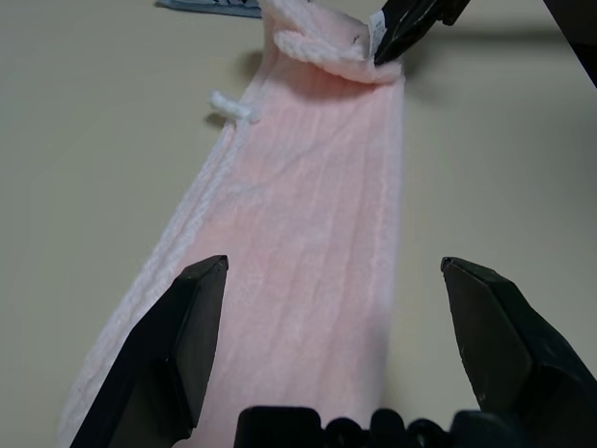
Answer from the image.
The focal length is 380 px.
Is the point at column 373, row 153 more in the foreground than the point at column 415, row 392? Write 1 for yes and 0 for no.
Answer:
0
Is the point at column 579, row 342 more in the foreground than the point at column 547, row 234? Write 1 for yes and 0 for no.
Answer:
1
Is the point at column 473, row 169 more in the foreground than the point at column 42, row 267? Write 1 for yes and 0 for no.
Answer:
0
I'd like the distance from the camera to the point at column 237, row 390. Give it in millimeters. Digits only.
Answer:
163
